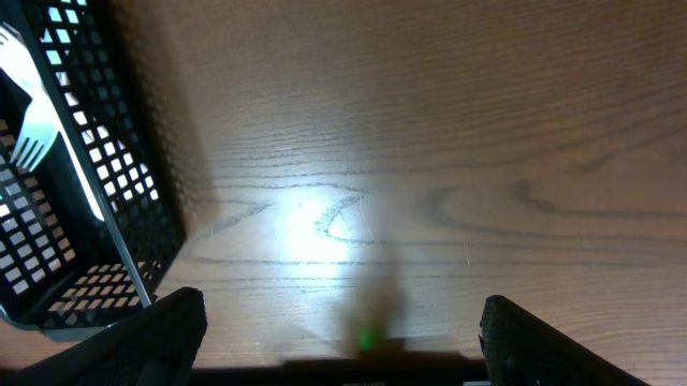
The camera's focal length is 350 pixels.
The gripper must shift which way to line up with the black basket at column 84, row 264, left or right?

The black basket at column 84, row 264 is positioned to the gripper's left.

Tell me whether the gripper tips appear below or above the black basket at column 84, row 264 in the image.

In the image, the gripper tips are below the black basket at column 84, row 264.

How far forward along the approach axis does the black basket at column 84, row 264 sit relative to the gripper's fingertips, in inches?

For the fingertips to be even with the black basket at column 84, row 264, the arm must advance 7.8 inches.

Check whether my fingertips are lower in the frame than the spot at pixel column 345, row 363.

No.

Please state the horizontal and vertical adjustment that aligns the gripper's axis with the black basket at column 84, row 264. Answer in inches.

The sideways and vertical offset from the gripper's axis to the black basket at column 84, row 264 is 9.7 inches to the left and 5.1 inches down.

